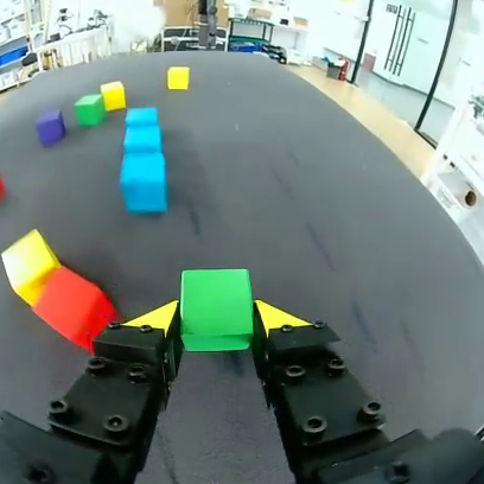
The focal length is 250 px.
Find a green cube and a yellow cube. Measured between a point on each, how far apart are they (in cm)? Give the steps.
Green cube: at (216, 295), depth ≈ 9.8 cm
Yellow cube: at (30, 262), depth ≈ 10.4 cm
Gap across the image ≈ 10.3 cm
Depth gap = 10.4 - 9.8 = 0.6 cm
Straight-line distance = sqrt(gap across the image^2 + depth gap^2) = sqrt(10.3^2 + 0.6^2) = 10.3 cm
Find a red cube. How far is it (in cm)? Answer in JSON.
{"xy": [71, 305], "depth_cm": 9.5}
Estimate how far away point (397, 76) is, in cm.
275.5
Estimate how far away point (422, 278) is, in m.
0.155
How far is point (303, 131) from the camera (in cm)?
29.3
